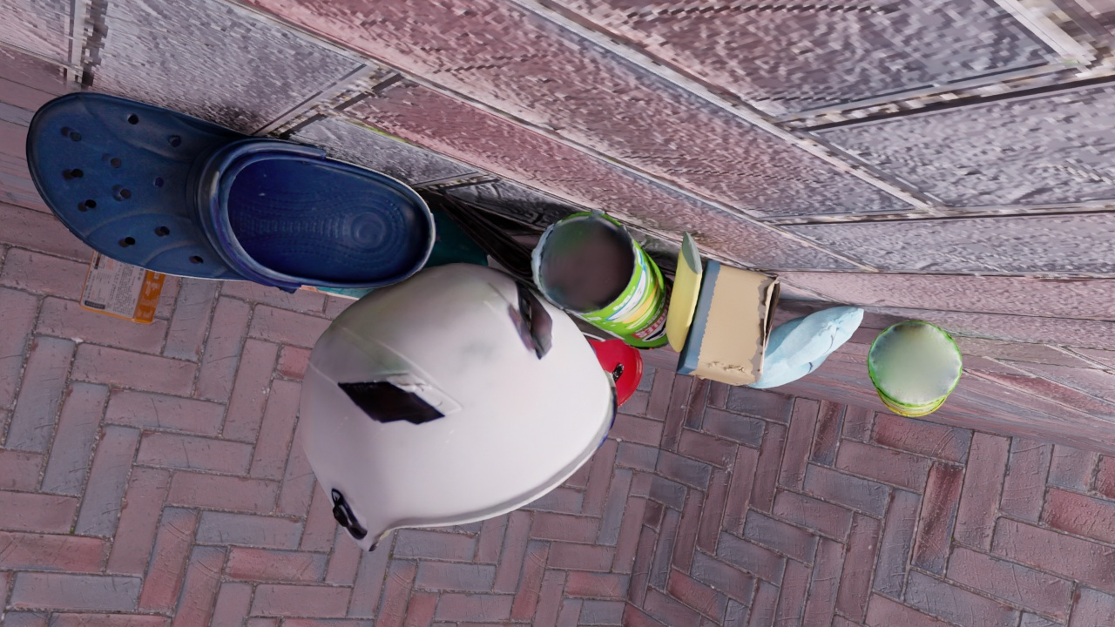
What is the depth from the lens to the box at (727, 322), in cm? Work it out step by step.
Edges: (742, 269), (716, 381)
Physical size across the view ≈ 9.5 cm
Size in the image = √((742 - 716)² + (381 - 269)²) = 115 px
Focal length ≈ 800 px
Depth = focal length · physical size / size in the image = 800 · 9.5 / 115 = 66.1 cm
